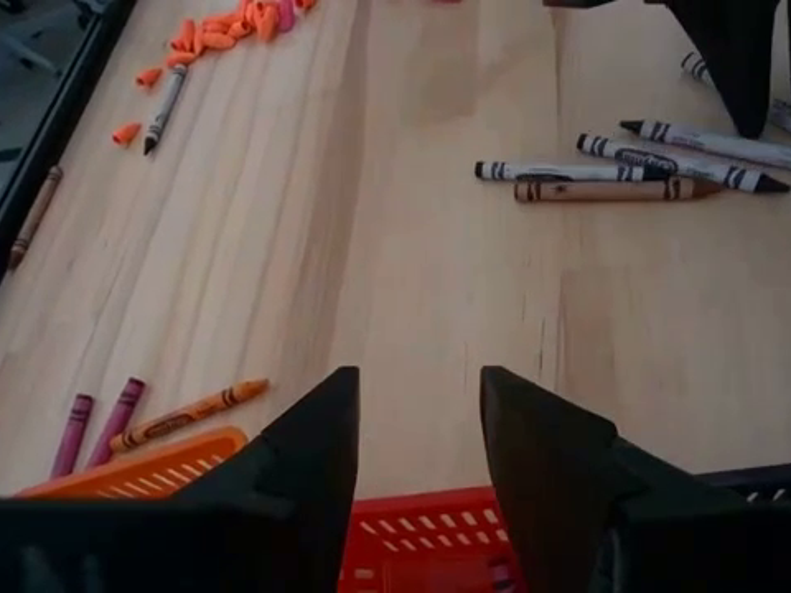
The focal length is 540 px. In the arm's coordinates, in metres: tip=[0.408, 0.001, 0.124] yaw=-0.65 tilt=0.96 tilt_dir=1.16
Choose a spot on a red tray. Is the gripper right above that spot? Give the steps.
Red tray: at (425, 536)
Going straight down, the gripper lands at: (511, 513)
Offset right in the picture ≈ -0.028 m
Offset up in the picture ≈ -0.010 m
Picture right, in the arm's axes = (cos(yaw), sin(yaw)) = (cos(-0.65), sin(-0.65)) = (0.796, -0.605)
Picture up, in the arm's axes = (-sin(yaw), cos(yaw)) = (0.605, 0.796)
Move = offset right × picture right + offset up × picture up = -0.028 × (0.796, -0.605) + (-0.010) × (0.605, 0.796) = (-0.028, 0.009) m
Target = tip + move = (0.408, 0.001) + (-0.028, 0.009) = (0.380, 0.010) m
Length of the move = √((-0.028)² + 0.009²) = 0.029 m
Lined up (within 0.02 m)? 0.029 ≥ 0.02, so no
